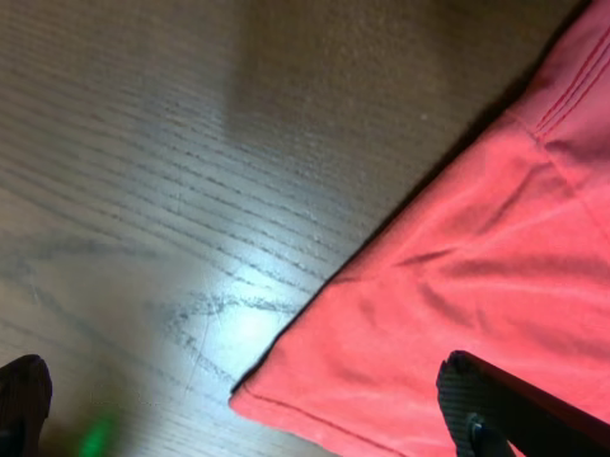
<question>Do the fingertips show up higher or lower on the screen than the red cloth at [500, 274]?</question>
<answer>lower</answer>
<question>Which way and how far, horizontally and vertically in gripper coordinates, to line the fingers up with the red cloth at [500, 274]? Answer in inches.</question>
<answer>right 4.5, then down 1.0</answer>
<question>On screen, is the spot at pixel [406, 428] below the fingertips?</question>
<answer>yes</answer>
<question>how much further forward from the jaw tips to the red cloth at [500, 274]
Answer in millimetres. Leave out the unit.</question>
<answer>83</answer>
